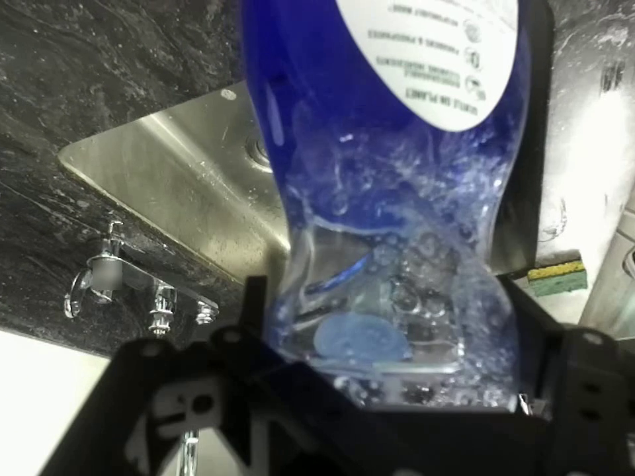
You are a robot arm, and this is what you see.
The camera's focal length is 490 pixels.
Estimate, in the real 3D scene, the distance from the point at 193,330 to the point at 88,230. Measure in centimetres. Roughly 24.1 cm in a straight line.
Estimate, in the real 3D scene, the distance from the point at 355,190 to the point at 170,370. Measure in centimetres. Roughly 7.3 cm in a straight line.
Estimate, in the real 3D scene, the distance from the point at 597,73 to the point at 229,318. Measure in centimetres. Roughly 59.6 cm in a straight line.
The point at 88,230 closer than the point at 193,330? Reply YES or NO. YES
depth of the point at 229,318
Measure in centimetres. Around 77.8 cm.
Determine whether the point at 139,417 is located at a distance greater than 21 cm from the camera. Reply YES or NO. NO
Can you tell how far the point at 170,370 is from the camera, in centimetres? The camera is 10.8 cm from the point at 170,370.
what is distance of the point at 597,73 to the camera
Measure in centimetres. Maybe 35.5 cm.
